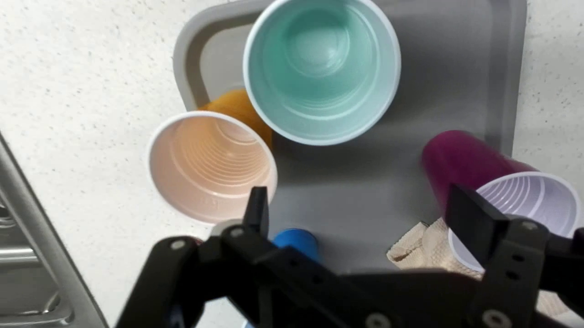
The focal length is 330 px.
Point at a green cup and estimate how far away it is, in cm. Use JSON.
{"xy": [323, 56], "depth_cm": 30.3}
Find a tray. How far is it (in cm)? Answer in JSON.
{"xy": [353, 192], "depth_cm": 37.0}
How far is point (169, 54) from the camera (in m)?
0.313
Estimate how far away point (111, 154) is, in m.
0.368
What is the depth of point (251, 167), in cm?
29.4
